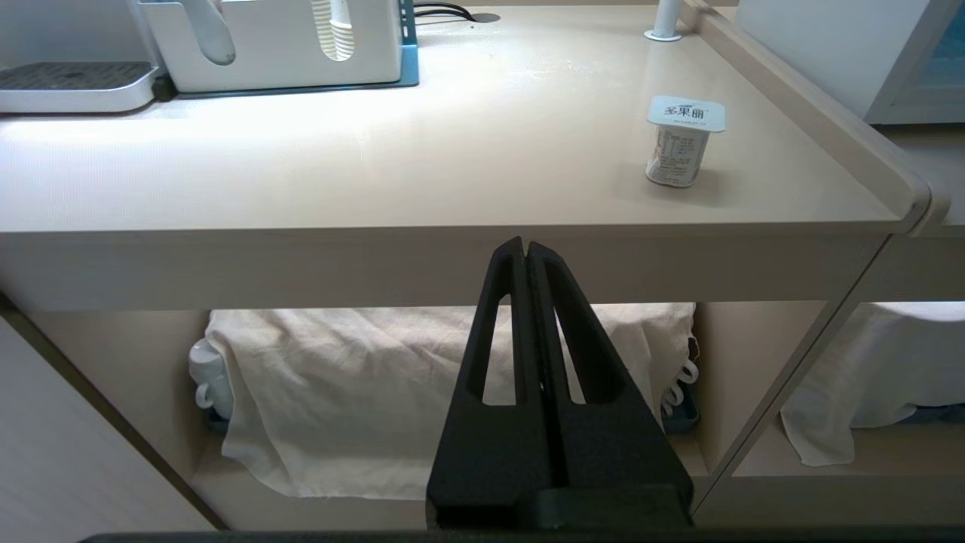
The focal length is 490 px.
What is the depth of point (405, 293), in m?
0.458
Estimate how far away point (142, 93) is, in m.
0.572
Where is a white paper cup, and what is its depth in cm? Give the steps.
Position in the image: (681, 142)
Edges: (668, 184), (683, 128)
Size in the image = √((683 − 668)² + (184 − 128)²) = 58 px
Actual size ≈ 5.1 cm
Distance = focal length × actual size / size in the image = 490 × 5.1 / 58 = 43.1 cm
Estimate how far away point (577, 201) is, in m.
0.428
